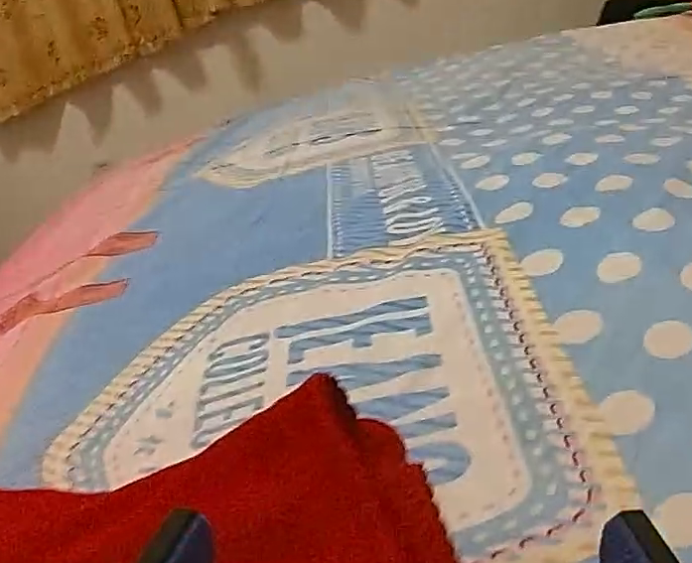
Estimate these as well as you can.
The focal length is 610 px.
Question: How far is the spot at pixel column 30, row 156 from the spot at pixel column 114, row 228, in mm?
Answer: 1582

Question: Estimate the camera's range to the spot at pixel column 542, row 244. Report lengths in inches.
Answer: 16.8

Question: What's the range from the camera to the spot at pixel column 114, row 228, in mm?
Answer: 763

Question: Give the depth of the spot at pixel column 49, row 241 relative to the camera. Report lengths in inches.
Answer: 33.5

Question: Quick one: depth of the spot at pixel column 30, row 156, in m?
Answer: 2.018

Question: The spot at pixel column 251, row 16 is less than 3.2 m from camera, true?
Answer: yes

